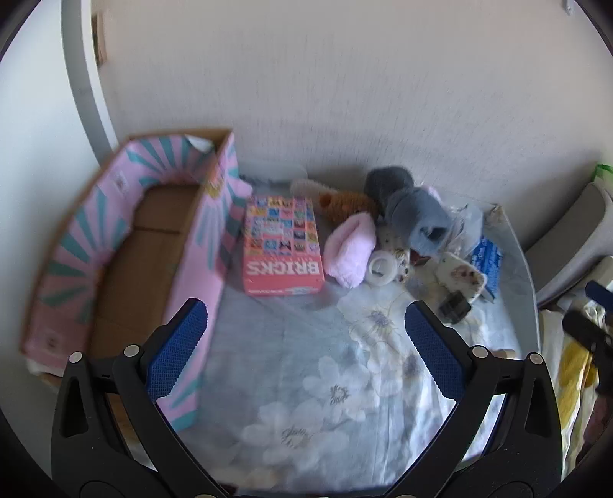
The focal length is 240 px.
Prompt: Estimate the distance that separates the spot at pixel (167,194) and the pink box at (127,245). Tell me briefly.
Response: Looks like 101 mm.

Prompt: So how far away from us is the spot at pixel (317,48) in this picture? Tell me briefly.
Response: Depth: 190 mm.

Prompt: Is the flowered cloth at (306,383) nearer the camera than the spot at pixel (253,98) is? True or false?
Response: true

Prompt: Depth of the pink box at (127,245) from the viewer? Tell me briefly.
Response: The depth is 251 mm.

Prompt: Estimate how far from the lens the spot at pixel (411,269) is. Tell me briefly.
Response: Roughly 271 mm from the viewpoint.

